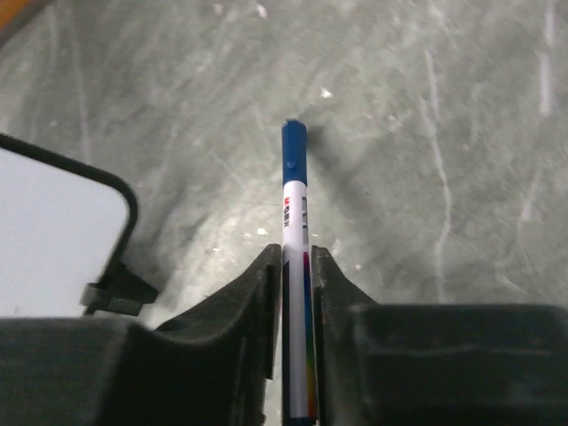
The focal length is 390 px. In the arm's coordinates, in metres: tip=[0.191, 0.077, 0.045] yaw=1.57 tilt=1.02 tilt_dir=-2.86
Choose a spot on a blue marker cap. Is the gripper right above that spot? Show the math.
Blue marker cap: at (294, 129)
Where the gripper would land: (298, 259)
Gap right in the image ≈ -0.015 m
Gap up in the image ≈ 0.061 m
Image right, in the arm's axes = (cos(yaw), sin(yaw)) = (cos(1.57), sin(1.57)) = (0.001, 1.000)
Image up, in the arm's axes = (-sin(yaw), cos(yaw)) = (-1.000, 0.001)
Move = gap right · image right + gap up · image up = -0.015 · (0.001, 1.000) + 0.061 · (-1.000, 0.001) = (-0.061, -0.015) m
Target = tip + move = (0.191, 0.077) + (-0.061, -0.015) = (0.130, 0.062) m
Length of the move = √((-0.061)² + (-0.015)²) = 0.063 m
Lined up (within 0.02 m)? 0.063 ≥ 0.02, so no
